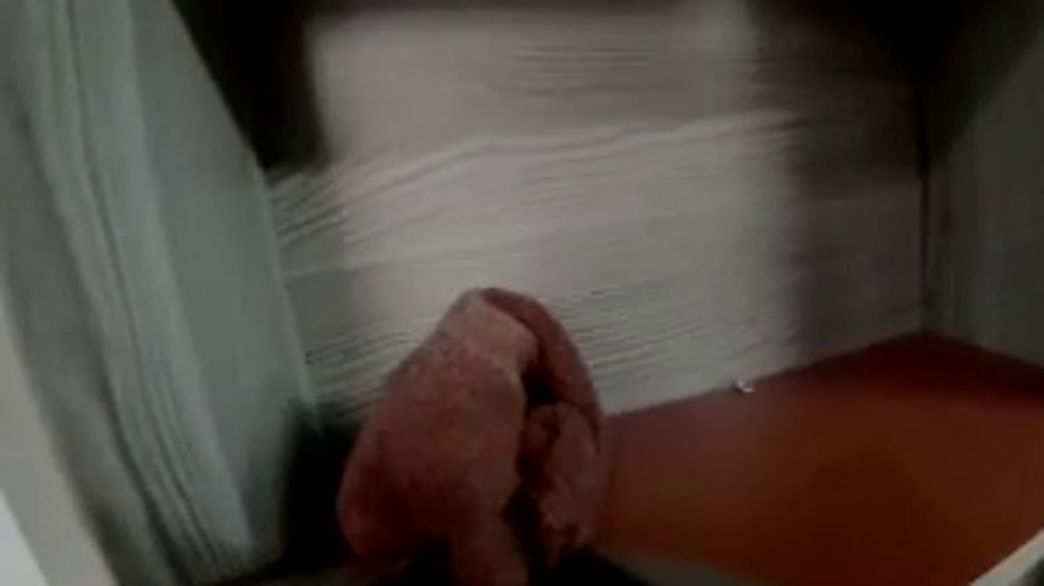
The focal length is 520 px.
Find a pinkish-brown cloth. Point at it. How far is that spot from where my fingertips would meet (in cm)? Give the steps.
Where the fingertips would meet: pixel (526, 529), depth: about 11.0 cm
Pinkish-brown cloth: pixel (476, 455), depth: about 9.5 cm
Forward = object depth - fingertip depth = 9.5 - 11.0 = -1.5 cm
Right of the fingertips: about -1.0 cm
Down from the fingertips: about -2.2 cm
Straight-line distance = sqrt(forward^2 + right^2 + down^2) = sqrt((-1.5)^2 + (-1.0)^2 + (-2.2)^2) = 2.8 cm
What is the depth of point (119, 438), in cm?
6.9
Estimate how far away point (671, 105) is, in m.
0.19
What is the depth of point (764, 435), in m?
0.17
